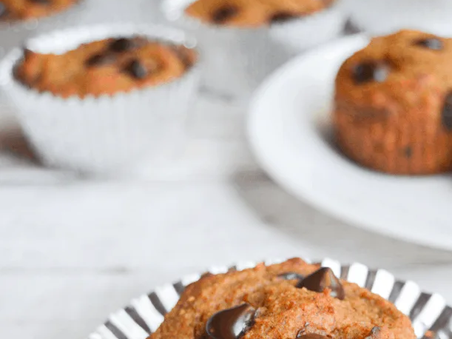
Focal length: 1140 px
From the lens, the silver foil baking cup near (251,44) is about 47.2 cm away.
